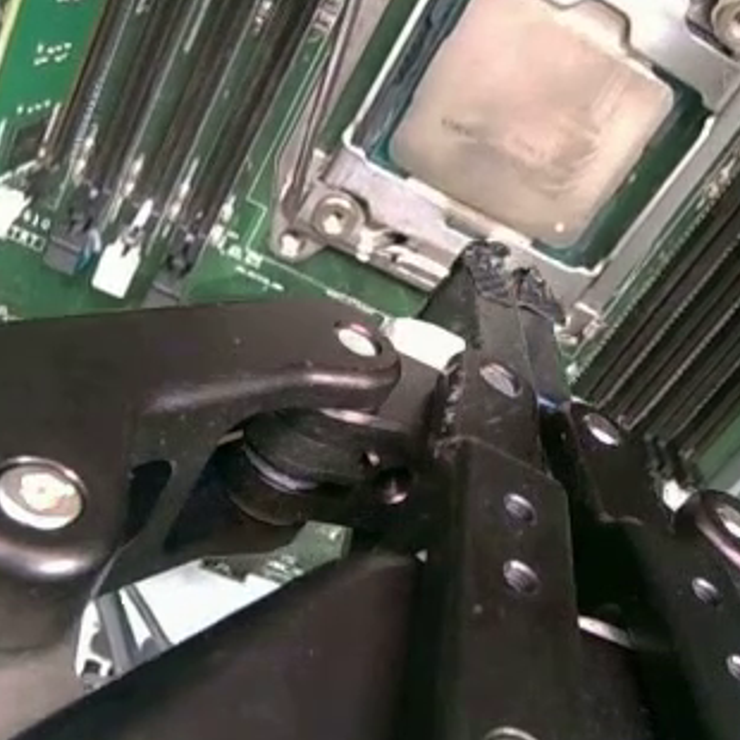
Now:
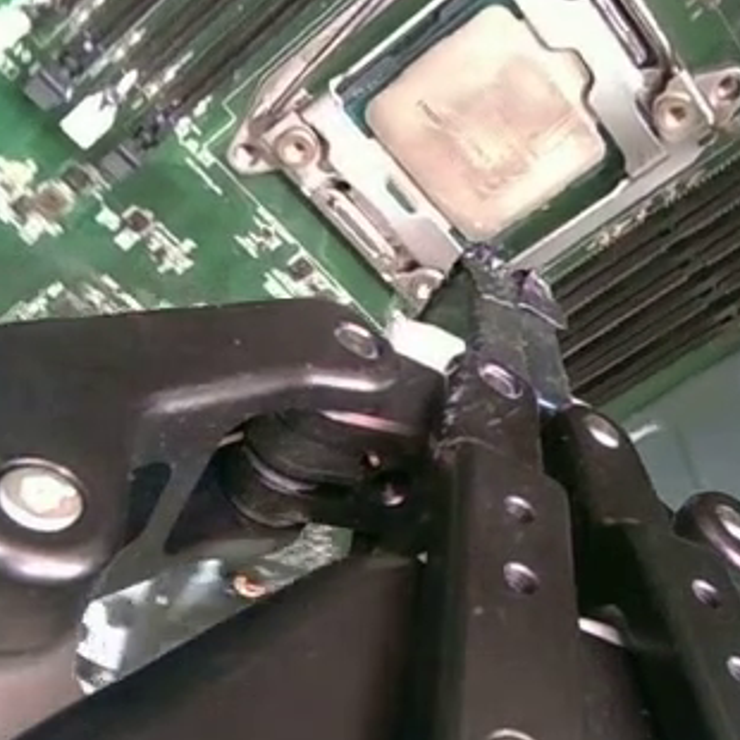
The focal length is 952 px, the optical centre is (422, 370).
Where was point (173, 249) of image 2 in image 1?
hidden
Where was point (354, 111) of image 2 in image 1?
[379, 156]
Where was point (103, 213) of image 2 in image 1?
hidden
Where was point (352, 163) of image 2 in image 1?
[398, 211]
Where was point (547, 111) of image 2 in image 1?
[589, 76]
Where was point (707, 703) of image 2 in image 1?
on the gripper
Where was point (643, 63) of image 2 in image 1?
out of view
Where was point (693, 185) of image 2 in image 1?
out of view
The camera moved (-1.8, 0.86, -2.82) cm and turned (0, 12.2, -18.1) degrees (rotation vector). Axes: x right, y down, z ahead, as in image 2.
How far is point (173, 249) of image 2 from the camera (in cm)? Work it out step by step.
Same point in image 1: hidden, so can't triangulate
Estimated depth ≈ 23.2 cm
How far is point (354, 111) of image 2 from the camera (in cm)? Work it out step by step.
Same point in image 1: (379, 156)
Lens distortion: small
With the camera's turn undone = (379, 156) rotated by (0, -12.2, 18.1) degrees = (246, 115)
Parallax in x = 246 − 354 = -108 px
Pixels from centre = 246 − 422 = -176 px
Depth = (focal length × move right − pixels from centre × move ahead) / parallax = (952 × (-1.8) − (-176) × (-2.82)) / (-108) = (-1713.6 − 496.32) / (-108) = -2209.92 / (-108) = 20.5 cm
